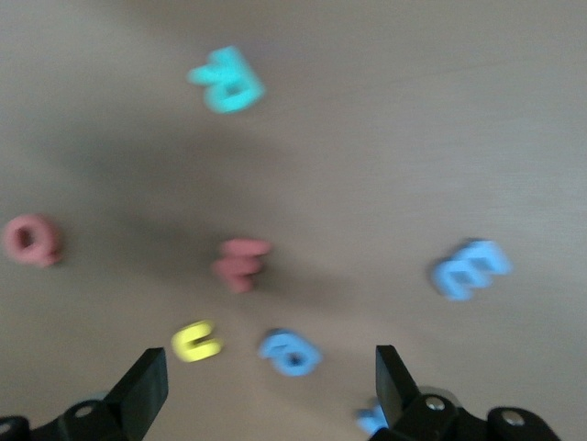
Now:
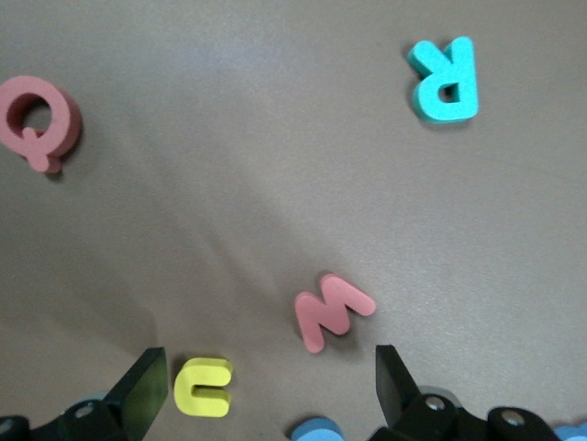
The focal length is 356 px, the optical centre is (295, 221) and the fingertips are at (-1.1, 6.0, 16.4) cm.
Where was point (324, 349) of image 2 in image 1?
[255, 287]
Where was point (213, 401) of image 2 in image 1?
[207, 346]
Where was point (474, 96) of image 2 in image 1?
[254, 84]
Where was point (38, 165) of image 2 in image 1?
[46, 262]
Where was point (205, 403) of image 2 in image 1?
[202, 349]
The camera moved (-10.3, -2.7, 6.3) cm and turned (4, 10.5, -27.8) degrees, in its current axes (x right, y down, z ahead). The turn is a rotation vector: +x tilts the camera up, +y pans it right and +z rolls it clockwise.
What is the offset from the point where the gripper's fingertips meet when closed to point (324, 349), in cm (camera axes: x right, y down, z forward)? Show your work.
In image 1: (255, 287)
Lens distortion: small
Corrected for the turn = (255, 287) rotated by (-4, -10.5, 27.8) degrees = (154, 272)
Shift in x = 154 − 324 = -170 px
Pixels from centre = 154 − 295 = -141 px
Depth = (focal length × move right − pixels from centre × move ahead) / shift = (356 × (-10.3) − (-141) × 6.3) / (-170) = (-3666.8 − (-888.3)) / (-170) = -2778.5 / (-170) = 16.3 cm
Right of the camera = (x − centre x) × depth / focal length = (324 − 295) × 16.3 / 356 = 1.3 cm
Down from the camera = (y − centre y) × depth / focal length = (349 − 221) × 16.3 / 356 = 5.9 cm
From the fingertips = (right, down, depth) − fingertips = (1.3, 5.9, 16.3) − (-1.1, 6.0, 16.4) = (2.4, -0.1, -0.1) cm
Between the fingers? maybe
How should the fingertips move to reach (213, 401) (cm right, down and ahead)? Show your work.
In image 1: (207, 346)
Lens distortion: small
Corrected for the turn = (207, 346) rotated by (-4, -10.5, 27.8) degrees = (72, 307)
Shift in x = 72 − 213 = -141 px
Pixels from centre = 72 − 295 = -223 px
Depth = (focal length × move right − pixels from centre × move ahead) / shift = (356 × (-10.3) − (-223) × 6.3) / (-141) = (-3666.8 − (-1404.9)) / (-141) = -2261.9 / (-141) = 16.0 cm
Right of the camera = (x − centre x) × depth / focal length = (213 − 295) × 16.0 / 356 = -3.7 cm
Down from the camera = (y − centre y) × depth / focal length = (401 − 221) × 16.0 / 356 = 8.1 cm
From the fingertips = (right, down, depth) − fingertips = (-3.7, 8.1, 16.0) − (-1.1, 6.0, 16.4) = (-2.6, 2.1, -0.4) cm
Between the fingers? no
